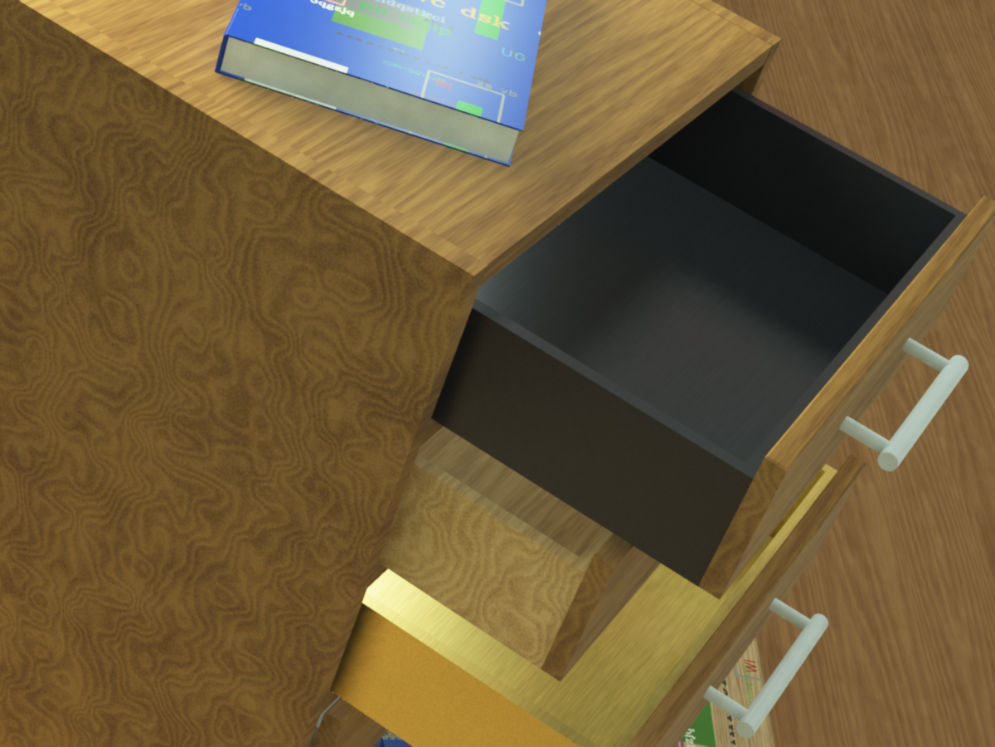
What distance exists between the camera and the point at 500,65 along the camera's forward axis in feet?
3.39

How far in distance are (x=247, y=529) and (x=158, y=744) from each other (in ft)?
0.62

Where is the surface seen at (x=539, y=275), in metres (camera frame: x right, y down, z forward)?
(0.024, -0.055, 1.118)

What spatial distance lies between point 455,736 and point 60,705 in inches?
10.71

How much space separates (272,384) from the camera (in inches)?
39.63

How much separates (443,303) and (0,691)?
470mm

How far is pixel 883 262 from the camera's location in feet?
3.97

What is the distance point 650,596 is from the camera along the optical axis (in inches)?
49.35

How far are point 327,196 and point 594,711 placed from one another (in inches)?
15.11

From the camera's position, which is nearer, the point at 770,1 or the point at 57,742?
the point at 57,742

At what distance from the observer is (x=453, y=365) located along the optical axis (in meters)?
0.97

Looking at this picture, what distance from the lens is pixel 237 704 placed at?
44.26 inches

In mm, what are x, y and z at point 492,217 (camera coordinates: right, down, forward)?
(-3, -76, 960)

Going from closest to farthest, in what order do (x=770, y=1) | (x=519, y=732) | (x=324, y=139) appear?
(x=324, y=139)
(x=519, y=732)
(x=770, y=1)

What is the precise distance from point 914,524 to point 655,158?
2.17 metres

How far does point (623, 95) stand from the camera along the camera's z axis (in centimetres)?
109.7

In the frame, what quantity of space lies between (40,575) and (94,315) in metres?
0.20

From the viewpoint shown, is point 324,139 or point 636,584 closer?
point 324,139

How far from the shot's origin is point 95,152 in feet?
3.28

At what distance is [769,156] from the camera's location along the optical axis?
3.996 ft

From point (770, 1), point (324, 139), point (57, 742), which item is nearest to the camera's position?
point (324, 139)

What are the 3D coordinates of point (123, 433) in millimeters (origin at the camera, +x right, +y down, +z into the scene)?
(-203, 33, 1076)
